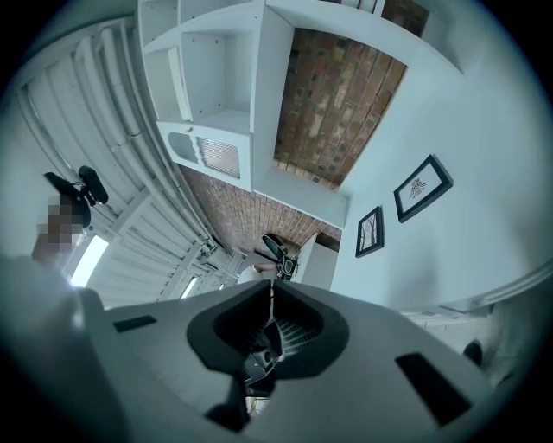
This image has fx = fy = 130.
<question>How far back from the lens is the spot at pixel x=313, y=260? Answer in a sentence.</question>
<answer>The spot at pixel x=313, y=260 has a depth from the camera of 110.8 centimeters.</answer>
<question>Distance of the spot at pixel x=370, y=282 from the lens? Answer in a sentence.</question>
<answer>The image puts the spot at pixel x=370, y=282 at a depth of 28.6 centimeters.</answer>
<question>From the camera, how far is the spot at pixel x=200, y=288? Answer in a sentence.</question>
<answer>Along the camera's viewing axis, the spot at pixel x=200, y=288 is 396.9 centimeters out.</answer>
